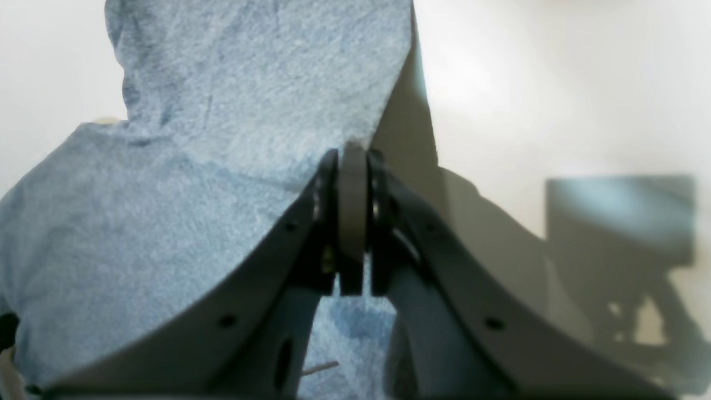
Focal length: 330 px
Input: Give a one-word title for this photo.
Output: Laundry
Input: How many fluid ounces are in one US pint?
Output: 16 fluid ounces
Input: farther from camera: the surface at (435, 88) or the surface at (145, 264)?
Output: the surface at (145, 264)
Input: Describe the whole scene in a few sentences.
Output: A greyish-blue piece of fabric, which looks like a garment, lies on a pale, smooth surface. A black gripper reaches in from the bottom with its tip over the fabric. Soft shadows fall across the surface on the right.
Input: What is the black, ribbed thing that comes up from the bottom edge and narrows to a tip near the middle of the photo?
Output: It looks like the robot's or hand-held device's own gripper.
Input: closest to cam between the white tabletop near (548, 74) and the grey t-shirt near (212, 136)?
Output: the white tabletop
